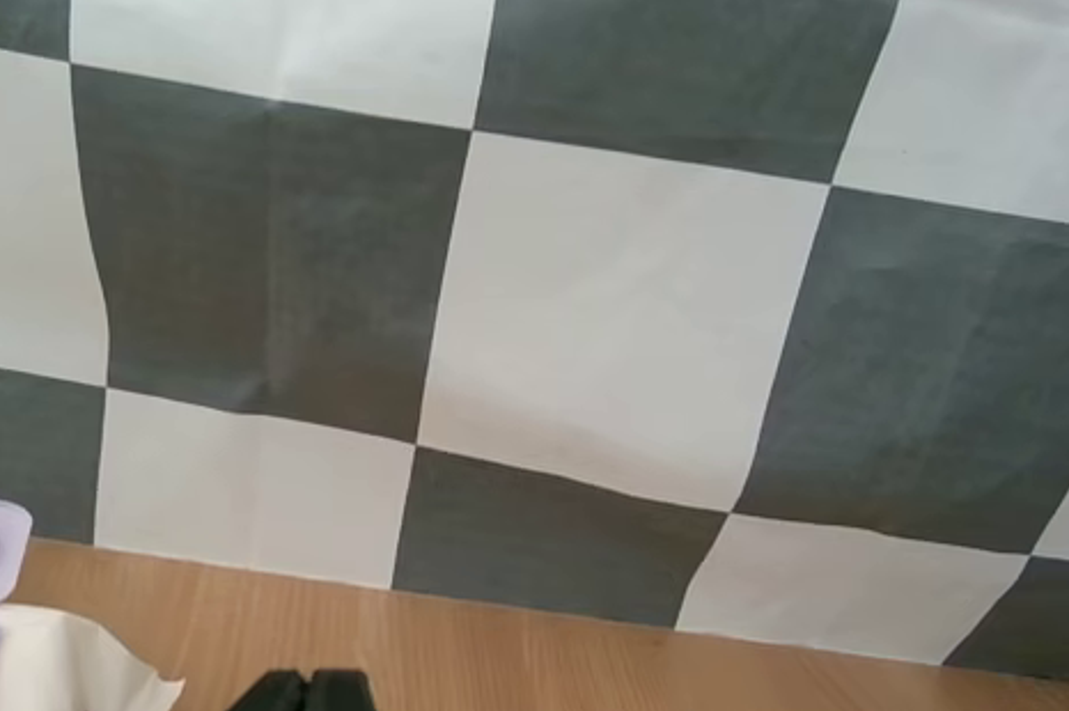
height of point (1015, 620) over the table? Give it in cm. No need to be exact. around 4 centimeters
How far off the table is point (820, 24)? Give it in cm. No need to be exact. around 29 centimeters
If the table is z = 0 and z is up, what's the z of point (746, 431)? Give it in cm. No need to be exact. around 12 centimeters
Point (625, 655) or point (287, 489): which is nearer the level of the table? point (625, 655)
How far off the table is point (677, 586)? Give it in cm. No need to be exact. around 3 centimeters
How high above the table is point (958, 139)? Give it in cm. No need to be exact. around 26 centimeters
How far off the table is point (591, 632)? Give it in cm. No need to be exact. around 0 centimeters
